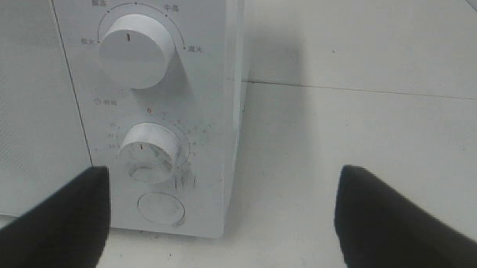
(1) Looking down from my wrist, is the round white dial at (x=138, y=48) off to my left?
Solution: Yes
(2) Suppose you drive the end effector forward by 39 millimeters. Would you still come up short of the round white dial at (x=138, y=48)?
Solution: Yes
(3) How much up or down, in gripper terms, separates the jaws' aim from the round white dial at (x=138, y=48), in millimeters?
Solution: The TCP, moving up or down in the tool frame to center on the round white dial at (x=138, y=48), needs to go 22 millimeters up.
